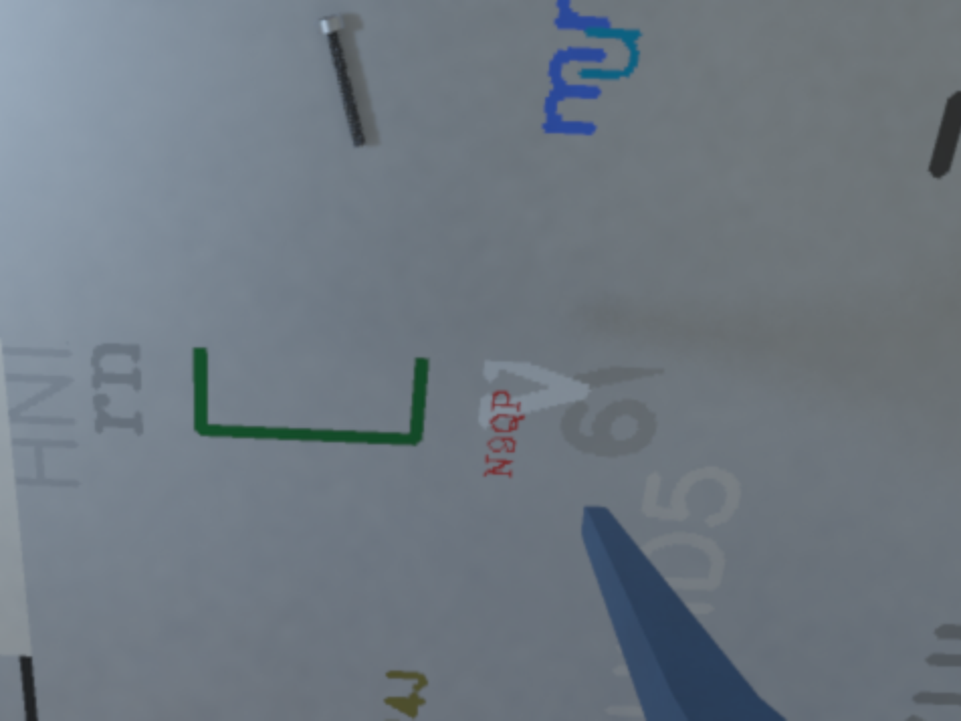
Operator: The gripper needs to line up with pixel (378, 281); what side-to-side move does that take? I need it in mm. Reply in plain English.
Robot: Compared with the fingertips, pixel (378, 281) sits off to the side by 17 mm to the right.
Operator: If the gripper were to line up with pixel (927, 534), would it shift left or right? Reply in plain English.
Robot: In this image, pixel (927, 534) sits on the gripper's right.
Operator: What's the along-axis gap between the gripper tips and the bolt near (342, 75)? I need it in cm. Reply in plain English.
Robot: Along the tool axis, the bolt near (342, 75) sits beyond the tool tip by 10.1 cm.
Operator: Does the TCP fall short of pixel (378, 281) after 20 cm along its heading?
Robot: No.
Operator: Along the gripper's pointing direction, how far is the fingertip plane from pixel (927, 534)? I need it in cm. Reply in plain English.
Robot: The axial distance from the jaws to pixel (927, 534) is 10.2 cm.
